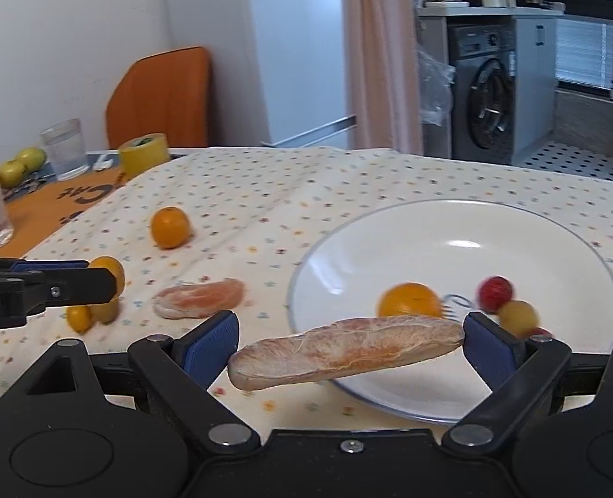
Comparing how far pixel 593,53 and pixel 474,106 are from the camera, the nearer is pixel 474,106.
From the camera's viewpoint, the farther of pixel 182,261 and pixel 609,15 is pixel 609,15.
The z-distance from the camera to pixel 312,118 is 114.3 centimetres.
The actual distance between pixel 199,122 and pixel 609,15 is close to 243.1 centimetres.
Measured from the camera, the closer of pixel 499,255 and pixel 199,122 is pixel 499,255.
As the crow flies, pixel 593,53 to pixel 499,255 is 263.0 centimetres.
The segment joining pixel 312,118 and pixel 474,106 has a length of 87.0 centimetres.
